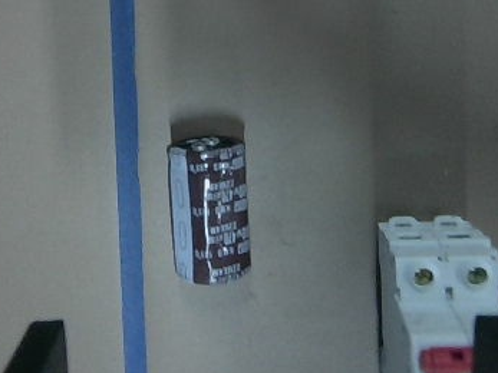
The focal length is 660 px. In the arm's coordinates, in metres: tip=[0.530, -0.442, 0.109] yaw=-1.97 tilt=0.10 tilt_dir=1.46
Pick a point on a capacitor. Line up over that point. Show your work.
Capacitor: pixel (210, 214)
Where the gripper would land: (268, 199)
Gap right in the image ≈ -0.021 m
Gap up in the image ≈ 0.003 m
Image right, in the arm's axes = (cos(yaw), sin(yaw)) = (cos(-1.97), sin(-1.97)) = (-0.389, -0.921)
Image up, in the arm's axes = (-sin(yaw), cos(yaw)) = (0.921, -0.389)
Move = gap right × image right + gap up × image up = -0.021 × (-0.389, -0.921) + 0.003 × (0.921, -0.389) = (0.011, 0.018) m
Target = tip + move = (0.530, -0.442) + (0.011, 0.018) = (0.541, -0.424) m
Length of the move = √(0.011² + 0.018²) = 0.021 m
Already lined up (within 0.02 m)? 0.021 ≥ 0.02, so no
